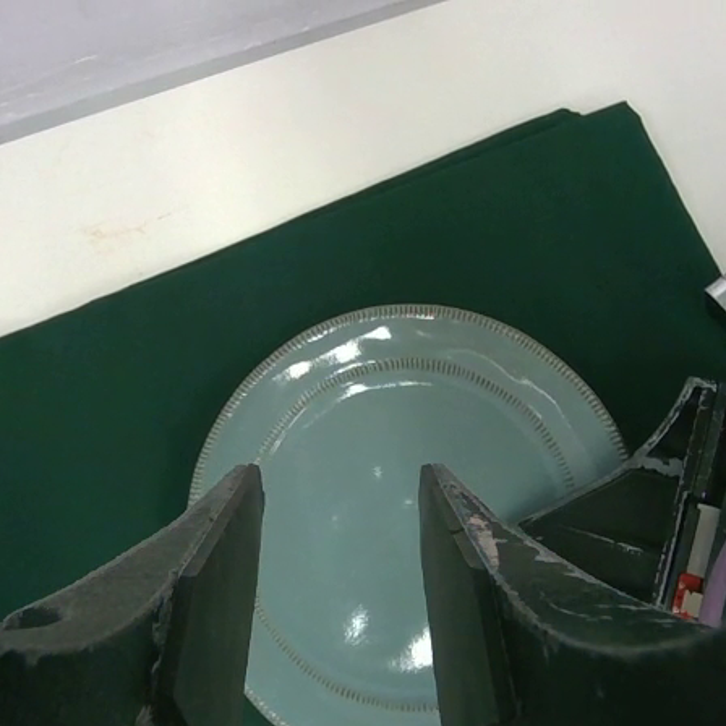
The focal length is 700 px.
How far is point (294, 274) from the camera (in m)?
0.416
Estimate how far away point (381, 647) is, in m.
0.357
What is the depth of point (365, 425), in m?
0.382
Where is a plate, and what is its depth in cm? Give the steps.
Position in the image: (410, 384)
Edges: (262, 713), (488, 320)
Size in the image = sqrt((488 - 262)**2 + (713 - 320)**2) = 453 px
True size ~ 23.6 cm
Depth = focal length * true size / size in the image = 700 * 23.6 / 453 = 36.5 cm
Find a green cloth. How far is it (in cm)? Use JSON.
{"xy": [535, 234], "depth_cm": 40.5}
